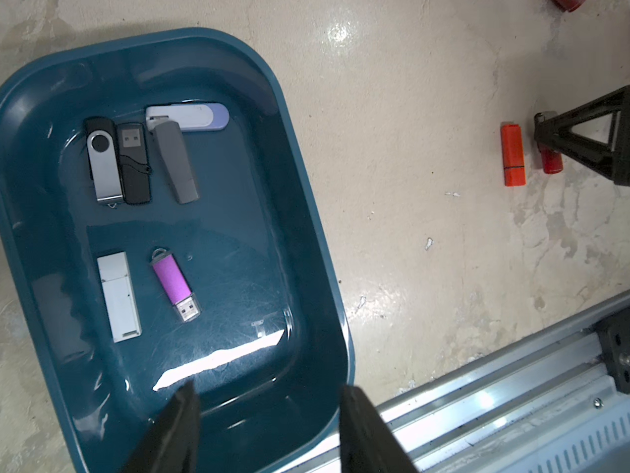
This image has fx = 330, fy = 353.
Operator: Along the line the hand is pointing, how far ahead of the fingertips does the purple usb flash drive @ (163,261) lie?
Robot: It's 13.5cm.
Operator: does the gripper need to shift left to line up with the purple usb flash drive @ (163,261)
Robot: yes
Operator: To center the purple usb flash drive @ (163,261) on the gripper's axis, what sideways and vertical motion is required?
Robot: You'd move 7.8cm left and 4.6cm down.
